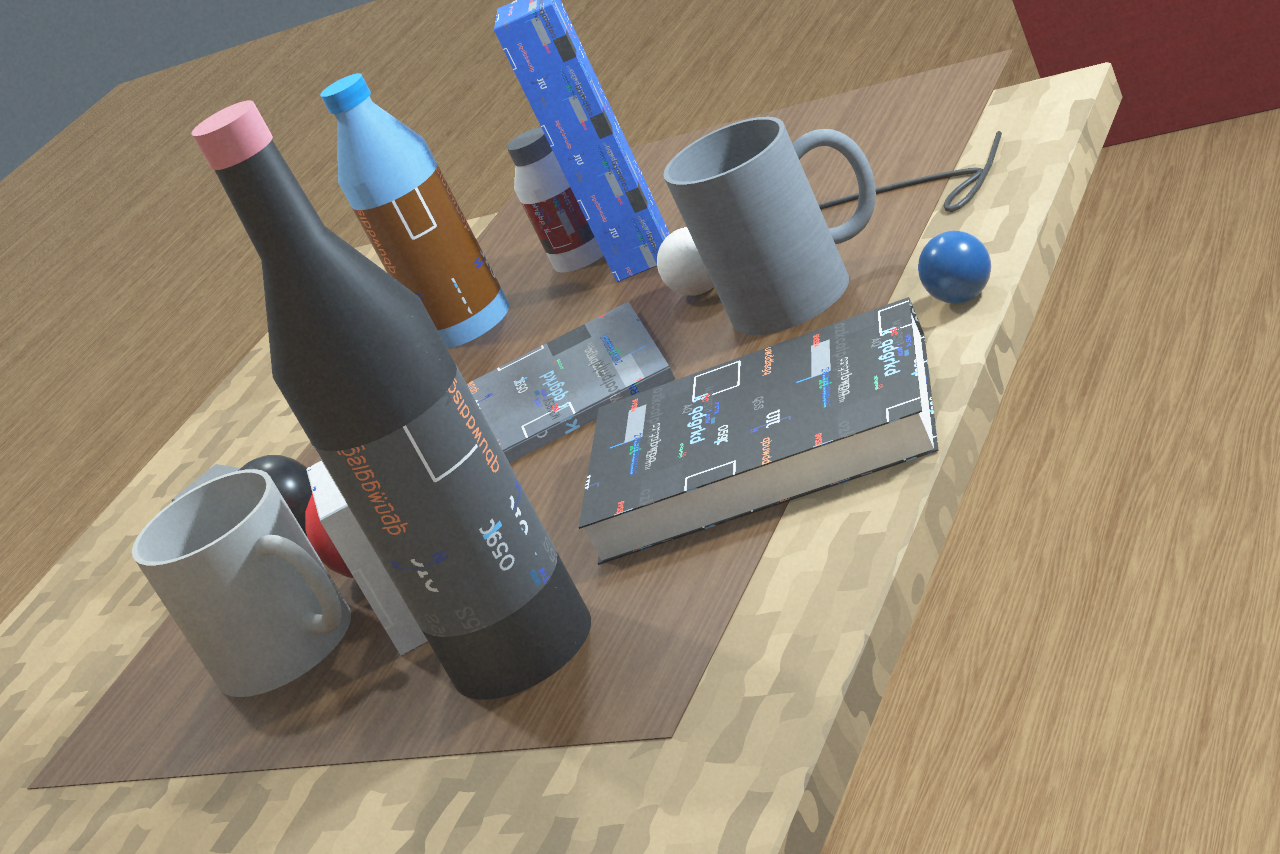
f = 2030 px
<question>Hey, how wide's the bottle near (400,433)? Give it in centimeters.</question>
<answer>7.4 cm</answer>
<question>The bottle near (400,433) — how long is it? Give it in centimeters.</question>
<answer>30.6 cm</answer>
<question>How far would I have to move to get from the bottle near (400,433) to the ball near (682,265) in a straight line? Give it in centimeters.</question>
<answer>38.1 cm</answer>
